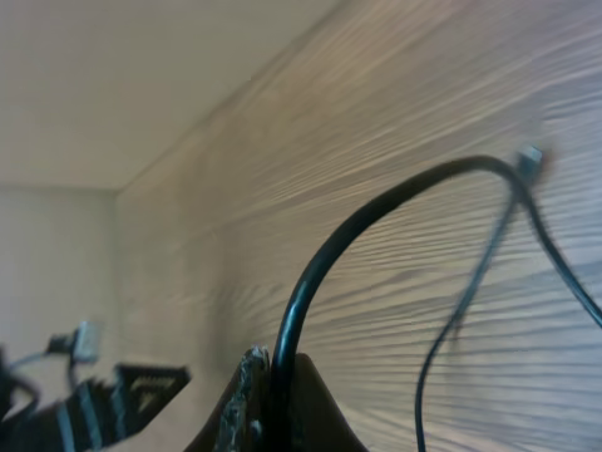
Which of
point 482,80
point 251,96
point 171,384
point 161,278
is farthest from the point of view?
point 161,278

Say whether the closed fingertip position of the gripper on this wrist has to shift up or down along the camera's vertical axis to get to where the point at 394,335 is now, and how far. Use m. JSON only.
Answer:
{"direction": "down", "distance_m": 0.058}

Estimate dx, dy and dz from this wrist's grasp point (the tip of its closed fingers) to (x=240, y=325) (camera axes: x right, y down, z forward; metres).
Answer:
(-0.077, 0.097, 0.439)

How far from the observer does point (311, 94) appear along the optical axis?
0.419 metres

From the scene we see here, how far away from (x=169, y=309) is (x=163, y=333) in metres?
0.062

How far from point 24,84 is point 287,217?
34.7 centimetres

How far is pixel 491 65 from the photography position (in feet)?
0.911

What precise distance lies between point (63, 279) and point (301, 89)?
0.785 metres

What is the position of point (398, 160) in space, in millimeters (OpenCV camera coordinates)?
(80, -54, 337)

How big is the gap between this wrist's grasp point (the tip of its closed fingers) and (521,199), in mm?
229

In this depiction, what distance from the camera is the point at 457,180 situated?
298 mm

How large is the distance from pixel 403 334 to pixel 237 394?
0.948 ft

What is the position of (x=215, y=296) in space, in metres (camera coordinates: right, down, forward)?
(-0.124, 0.102, 0.585)

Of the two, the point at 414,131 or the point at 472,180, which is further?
the point at 414,131

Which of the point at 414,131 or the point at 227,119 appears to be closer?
the point at 414,131

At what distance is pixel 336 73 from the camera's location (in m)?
0.389

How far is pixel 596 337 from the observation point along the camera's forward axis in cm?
23.5

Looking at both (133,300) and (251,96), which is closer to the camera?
(251,96)

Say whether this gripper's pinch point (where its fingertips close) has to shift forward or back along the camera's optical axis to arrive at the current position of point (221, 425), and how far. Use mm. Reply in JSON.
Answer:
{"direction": "back", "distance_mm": 34}

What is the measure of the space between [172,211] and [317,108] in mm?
388

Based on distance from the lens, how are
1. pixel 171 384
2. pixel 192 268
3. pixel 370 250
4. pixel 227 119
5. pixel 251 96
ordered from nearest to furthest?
pixel 370 250 → pixel 171 384 → pixel 251 96 → pixel 227 119 → pixel 192 268

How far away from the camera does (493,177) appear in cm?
27.9

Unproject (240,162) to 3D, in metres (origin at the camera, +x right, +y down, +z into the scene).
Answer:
(-0.079, -0.083, 0.527)

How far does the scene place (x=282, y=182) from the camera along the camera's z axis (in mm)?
459

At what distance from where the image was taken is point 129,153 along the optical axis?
71.7 cm

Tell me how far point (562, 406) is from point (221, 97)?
1.595 feet

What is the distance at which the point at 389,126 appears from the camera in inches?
13.53
